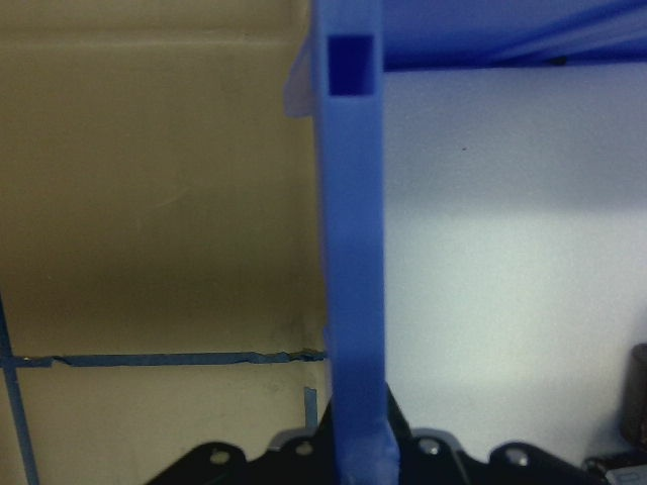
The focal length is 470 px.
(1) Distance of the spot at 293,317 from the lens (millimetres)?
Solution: about 362 millimetres
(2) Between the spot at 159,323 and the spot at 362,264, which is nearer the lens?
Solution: the spot at 362,264
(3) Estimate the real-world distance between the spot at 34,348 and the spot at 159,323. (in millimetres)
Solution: about 101 millimetres
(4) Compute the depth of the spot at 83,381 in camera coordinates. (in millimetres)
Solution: about 372 millimetres
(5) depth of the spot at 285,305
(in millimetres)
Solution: about 360 millimetres
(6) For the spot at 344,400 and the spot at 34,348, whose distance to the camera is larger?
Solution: the spot at 34,348
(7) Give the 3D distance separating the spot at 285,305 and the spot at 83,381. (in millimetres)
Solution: about 174 millimetres
